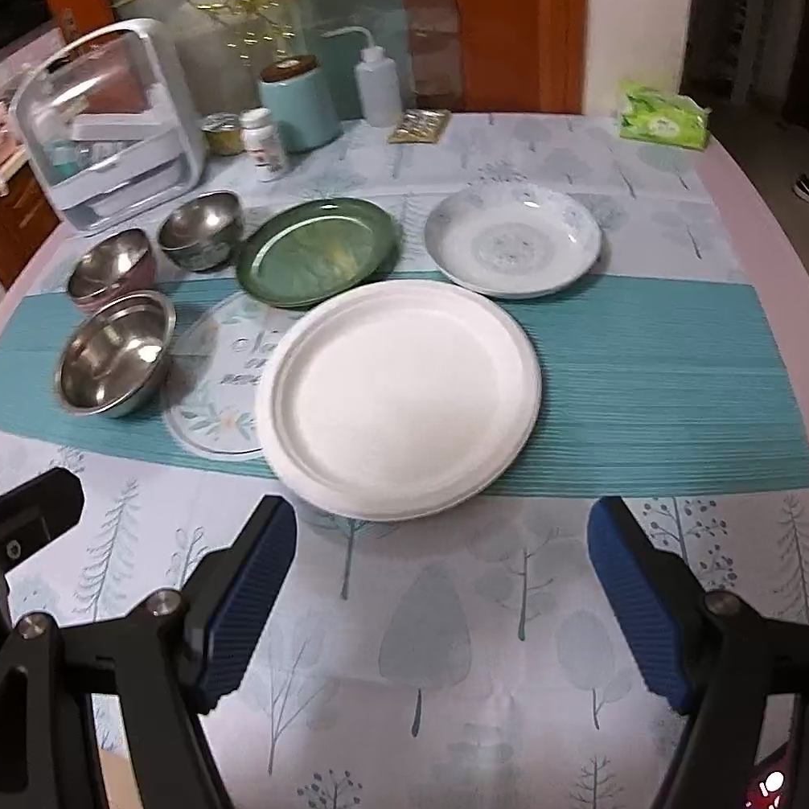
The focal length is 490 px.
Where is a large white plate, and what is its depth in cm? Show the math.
Location: (400, 386)
Endpoints: (254, 412), (542, 389)
Apparent size = √((542 - 254)² + (412 - 389)²) = 289 px
Physical size ≈ 22.6 cm
Distance from the camera = focal length × physical size / apparent size = 490 × 22.6 / 289 = 38.3 cm
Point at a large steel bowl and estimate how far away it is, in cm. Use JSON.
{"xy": [117, 354], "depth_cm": 43.7}
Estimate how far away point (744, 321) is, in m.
0.409
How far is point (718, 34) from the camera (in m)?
2.105
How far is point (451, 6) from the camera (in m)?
0.592
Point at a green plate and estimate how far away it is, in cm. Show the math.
Location: (320, 251)
Endpoints: (239, 285), (392, 216)
Apparent size = √((392 - 239)² + (285 - 216)²) = 168 px
Physical size ≈ 17.7 cm
Distance from the camera = focal length × physical size / apparent size = 490 × 17.7 / 168 = 51.6 cm
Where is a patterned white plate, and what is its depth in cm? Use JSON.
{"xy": [513, 241], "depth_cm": 48.6}
